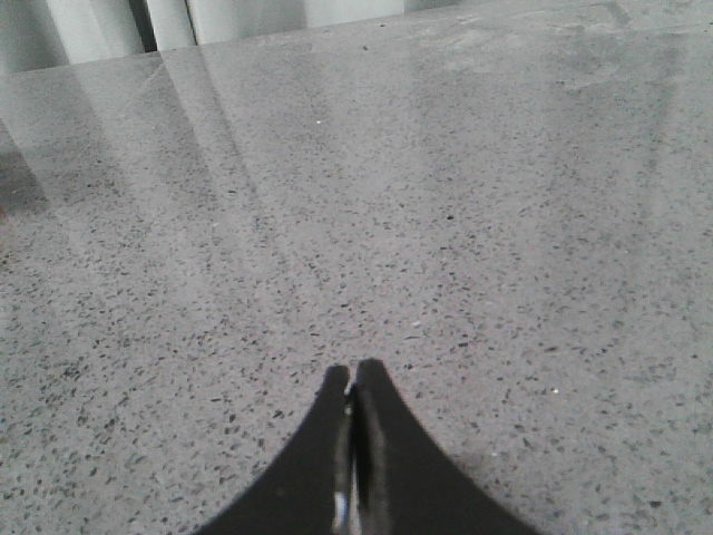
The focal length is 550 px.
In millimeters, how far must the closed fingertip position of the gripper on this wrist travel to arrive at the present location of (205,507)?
69

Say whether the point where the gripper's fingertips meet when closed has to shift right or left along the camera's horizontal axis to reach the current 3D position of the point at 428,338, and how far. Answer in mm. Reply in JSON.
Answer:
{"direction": "right", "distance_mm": 24}

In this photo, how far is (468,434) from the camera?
0.16 metres

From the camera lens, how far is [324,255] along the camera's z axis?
24.5 centimetres

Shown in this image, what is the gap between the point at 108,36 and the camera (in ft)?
1.95

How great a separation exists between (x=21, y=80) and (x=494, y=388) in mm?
614

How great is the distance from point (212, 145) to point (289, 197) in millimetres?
106

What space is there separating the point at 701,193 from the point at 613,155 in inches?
1.94

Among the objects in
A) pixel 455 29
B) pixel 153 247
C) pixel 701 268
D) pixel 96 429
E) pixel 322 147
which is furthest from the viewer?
pixel 455 29

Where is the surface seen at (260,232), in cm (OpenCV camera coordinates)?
(-4.5, -1.1, 26.9)

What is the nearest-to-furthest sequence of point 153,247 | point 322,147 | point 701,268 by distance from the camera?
point 701,268, point 153,247, point 322,147

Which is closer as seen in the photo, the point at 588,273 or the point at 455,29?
the point at 588,273

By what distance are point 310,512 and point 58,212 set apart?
307mm

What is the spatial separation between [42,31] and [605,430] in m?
0.71

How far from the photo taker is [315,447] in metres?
0.08

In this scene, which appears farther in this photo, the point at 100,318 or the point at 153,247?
the point at 153,247

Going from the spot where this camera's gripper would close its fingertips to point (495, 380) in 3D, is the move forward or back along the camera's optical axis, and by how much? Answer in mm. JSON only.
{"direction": "forward", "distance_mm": 58}

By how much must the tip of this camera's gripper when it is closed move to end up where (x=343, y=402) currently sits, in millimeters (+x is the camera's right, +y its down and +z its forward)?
(-5, -7, -23)

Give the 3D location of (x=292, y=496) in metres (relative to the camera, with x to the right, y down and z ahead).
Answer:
(-0.008, 0.030, 0.069)

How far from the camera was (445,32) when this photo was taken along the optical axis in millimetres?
511

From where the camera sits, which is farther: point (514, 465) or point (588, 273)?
point (588, 273)

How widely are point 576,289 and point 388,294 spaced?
7.0cm

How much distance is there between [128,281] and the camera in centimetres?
25.0

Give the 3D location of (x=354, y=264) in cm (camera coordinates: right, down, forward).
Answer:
(0.1, 0.4, 23.6)

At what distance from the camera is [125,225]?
294 mm

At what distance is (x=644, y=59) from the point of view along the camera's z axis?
1.248 feet

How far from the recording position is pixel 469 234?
24.1cm
